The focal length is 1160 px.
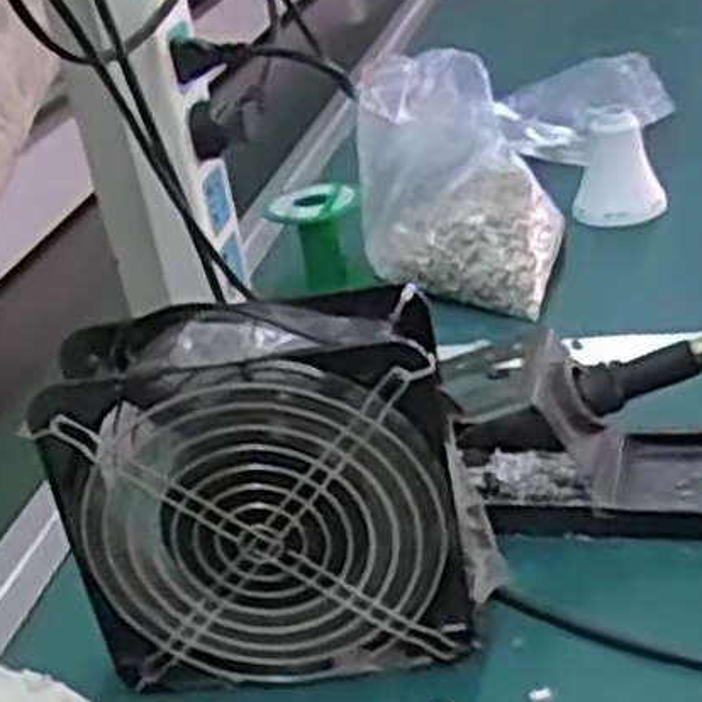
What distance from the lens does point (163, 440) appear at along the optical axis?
41.9 centimetres

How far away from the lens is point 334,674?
18.42 inches

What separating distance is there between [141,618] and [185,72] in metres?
0.30

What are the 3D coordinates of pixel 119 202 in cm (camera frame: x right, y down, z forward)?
(-13.1, -8.4, 66.0)

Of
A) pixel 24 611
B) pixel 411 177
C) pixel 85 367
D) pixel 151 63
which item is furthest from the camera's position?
pixel 411 177

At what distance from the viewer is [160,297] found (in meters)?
0.68

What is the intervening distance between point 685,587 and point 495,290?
0.28 meters

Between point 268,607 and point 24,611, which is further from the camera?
point 24,611

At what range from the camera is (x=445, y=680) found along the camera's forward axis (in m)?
0.46

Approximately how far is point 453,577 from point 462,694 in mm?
45

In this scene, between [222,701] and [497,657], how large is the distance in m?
0.11

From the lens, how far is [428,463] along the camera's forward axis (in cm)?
42.4

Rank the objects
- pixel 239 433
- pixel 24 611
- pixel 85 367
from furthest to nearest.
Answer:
pixel 24 611, pixel 85 367, pixel 239 433

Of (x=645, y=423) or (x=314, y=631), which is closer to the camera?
(x=314, y=631)

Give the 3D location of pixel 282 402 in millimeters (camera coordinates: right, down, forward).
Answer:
(-24, 18, 410)

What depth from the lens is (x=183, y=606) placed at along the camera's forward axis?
0.46 m

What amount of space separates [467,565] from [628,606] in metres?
0.07

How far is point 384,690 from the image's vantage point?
45.7cm

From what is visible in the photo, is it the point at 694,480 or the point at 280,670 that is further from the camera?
the point at 694,480

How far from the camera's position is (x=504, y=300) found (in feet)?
2.37

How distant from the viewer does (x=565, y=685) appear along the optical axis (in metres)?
0.44

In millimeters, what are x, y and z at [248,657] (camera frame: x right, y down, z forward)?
(-42, 124, 466)

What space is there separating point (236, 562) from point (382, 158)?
396mm
